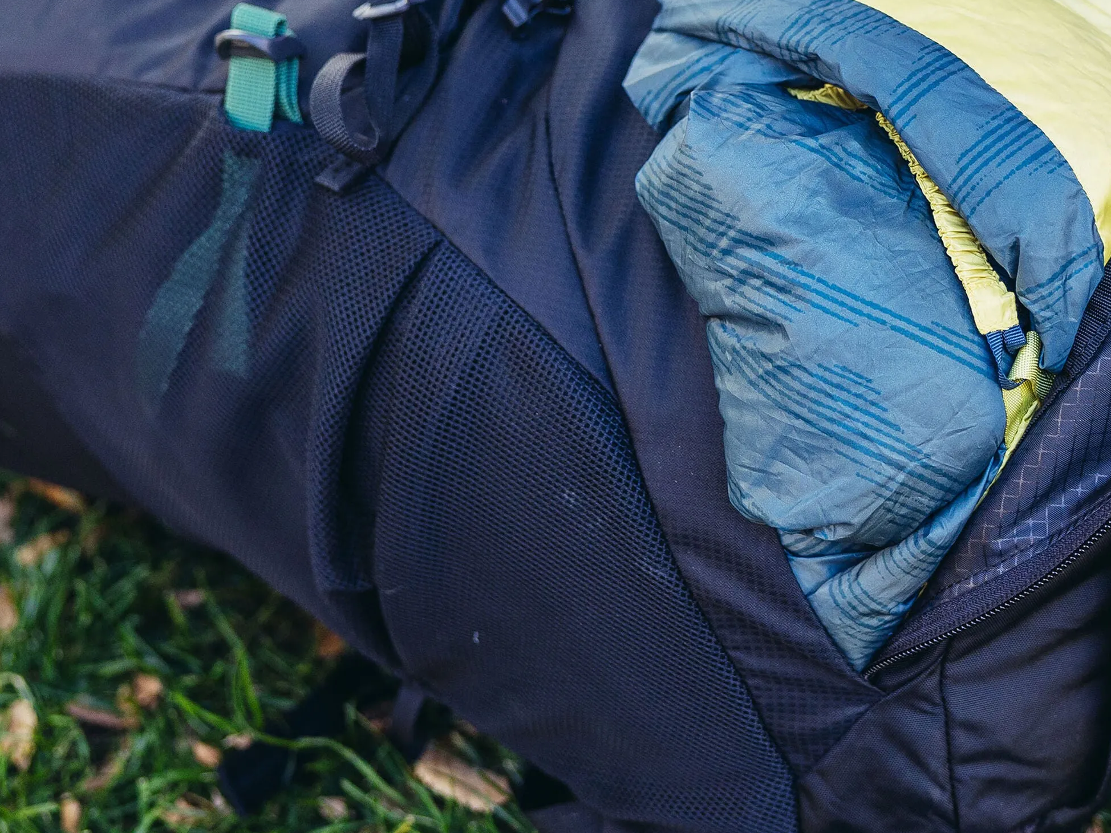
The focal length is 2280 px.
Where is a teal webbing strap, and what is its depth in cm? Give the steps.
Position in the image: (199, 284)
Endpoints: (151, 410), (268, 65)
Size in pixels = √((268 − 151)² + (410 − 65)²) = 364 px
True size ≈ 12.4 cm
Distance = focal length × true size / size in pixels = 2280 × 12.4 / 364 = 77.7 cm
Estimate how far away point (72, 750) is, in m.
0.898
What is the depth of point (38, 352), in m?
0.831
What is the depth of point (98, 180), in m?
0.791
